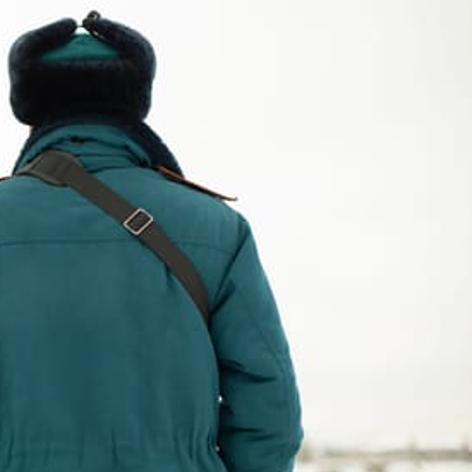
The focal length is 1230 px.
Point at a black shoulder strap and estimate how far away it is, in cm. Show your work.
Pixel: (124, 215)
Endpoints: (42, 153), (210, 314)
Apparent size = sqrt((210 - 42)**2 + (314 - 153)**2) = 233 px
True size ~ 35.7 cm
Distance = focal length * true size / apparent size = 1230 * 35.7 / 233 = 188.5 cm
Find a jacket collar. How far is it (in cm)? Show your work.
Pixel: (91, 146)
Endpoints: (31, 145), (143, 150)
Apparent size = sqrt((143 - 31)**2 + (150 - 145)**2) = 112 px
True size ~ 17.7 cm
Distance = focal length * true size / apparent size = 1230 * 17.7 / 112 = 194.4 cm
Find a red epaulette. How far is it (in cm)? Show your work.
Pixel: (194, 184)
Endpoints: (157, 169), (234, 201)
Apparent size = sqrt((234 - 157)**2 + (201 - 169)**2) = 83 px
True size ~ 13.4 cm
Distance = focal length * true size / apparent size = 1230 * 13.4 / 83 = 198.6 cm
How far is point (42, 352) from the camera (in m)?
1.829
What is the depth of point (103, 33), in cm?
200.0
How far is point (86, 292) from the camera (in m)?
1.844
